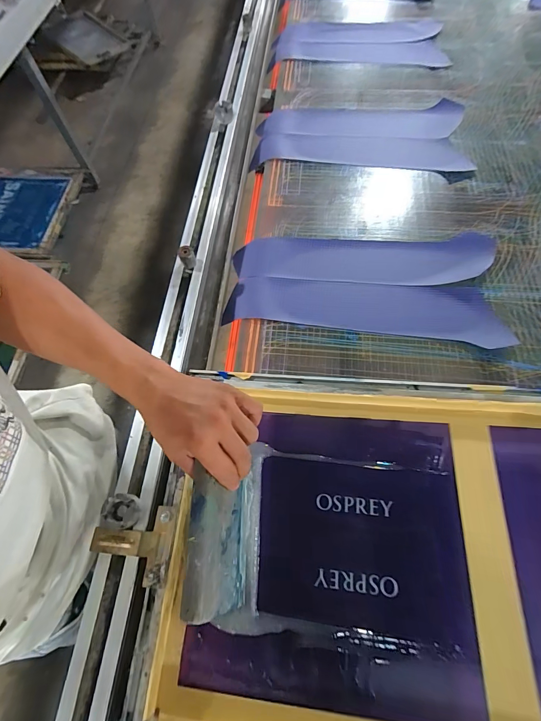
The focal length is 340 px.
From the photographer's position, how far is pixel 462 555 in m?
0.389

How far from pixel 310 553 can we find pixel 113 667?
0.821ft

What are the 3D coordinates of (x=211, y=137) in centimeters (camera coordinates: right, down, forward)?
(-12.7, -48.1, 73.7)

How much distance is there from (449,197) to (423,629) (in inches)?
27.75

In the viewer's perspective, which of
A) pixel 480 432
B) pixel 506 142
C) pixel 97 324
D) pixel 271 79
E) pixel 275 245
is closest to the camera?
pixel 97 324

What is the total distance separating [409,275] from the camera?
0.589 meters

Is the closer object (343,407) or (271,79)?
(343,407)

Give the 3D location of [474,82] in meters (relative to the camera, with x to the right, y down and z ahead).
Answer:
(0.493, -0.670, 0.824)

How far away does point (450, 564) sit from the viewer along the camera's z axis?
38.8cm

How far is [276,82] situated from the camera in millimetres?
940

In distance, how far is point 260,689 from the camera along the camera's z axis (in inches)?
14.25

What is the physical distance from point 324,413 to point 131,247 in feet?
5.234

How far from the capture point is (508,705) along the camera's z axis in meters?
0.338

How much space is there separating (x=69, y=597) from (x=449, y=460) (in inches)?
20.61

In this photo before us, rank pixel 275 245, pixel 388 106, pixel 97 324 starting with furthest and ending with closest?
pixel 388 106 → pixel 275 245 → pixel 97 324

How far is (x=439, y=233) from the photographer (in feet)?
2.065

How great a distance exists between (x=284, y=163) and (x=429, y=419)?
595 millimetres

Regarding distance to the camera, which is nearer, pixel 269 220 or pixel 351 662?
pixel 351 662

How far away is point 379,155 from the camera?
2.370 ft

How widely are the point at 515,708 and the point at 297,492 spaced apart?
0.288 metres

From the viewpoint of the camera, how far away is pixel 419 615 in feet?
1.227

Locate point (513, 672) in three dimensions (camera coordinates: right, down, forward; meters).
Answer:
(0.250, 0.320, 0.350)

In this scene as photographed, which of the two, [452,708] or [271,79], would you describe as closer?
[452,708]
